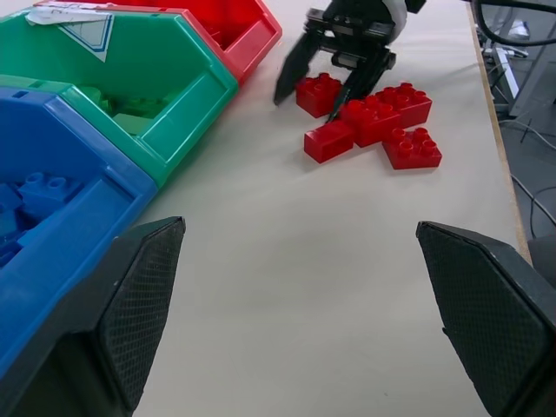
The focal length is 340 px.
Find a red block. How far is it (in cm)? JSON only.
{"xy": [410, 149], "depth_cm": 22.6}
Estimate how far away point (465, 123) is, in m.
0.26
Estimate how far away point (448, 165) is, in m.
0.23
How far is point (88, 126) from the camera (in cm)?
16.6
